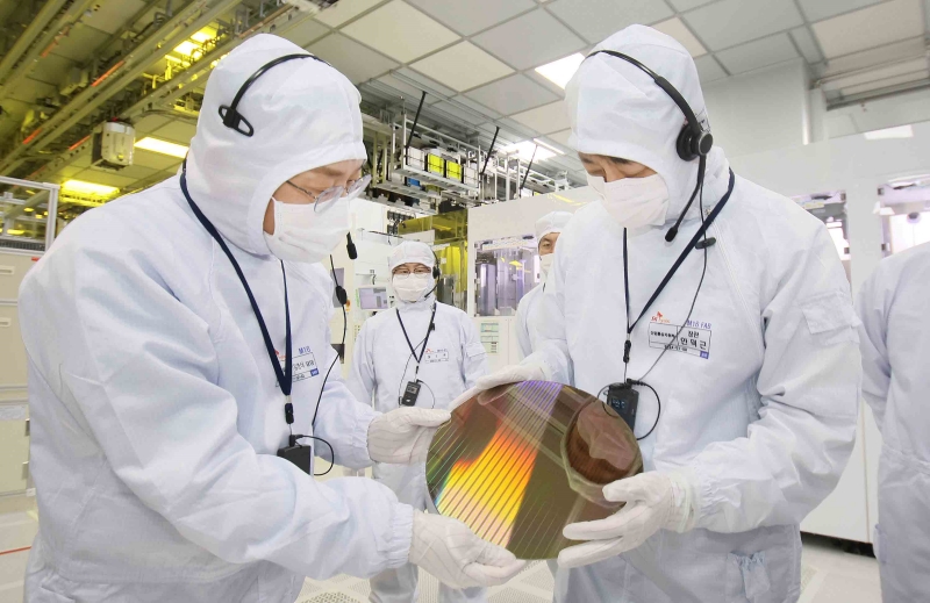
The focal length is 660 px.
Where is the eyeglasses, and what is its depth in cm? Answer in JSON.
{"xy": [334, 193], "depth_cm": 97.5}
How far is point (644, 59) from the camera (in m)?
0.934
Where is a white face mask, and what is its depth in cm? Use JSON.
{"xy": [307, 230], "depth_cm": 94.5}
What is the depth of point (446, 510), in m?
0.815
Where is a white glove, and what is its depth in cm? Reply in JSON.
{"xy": [634, 517], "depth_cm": 77.3}
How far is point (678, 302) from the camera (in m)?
0.940
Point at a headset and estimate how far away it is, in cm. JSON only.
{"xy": [687, 136], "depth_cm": 93.6}
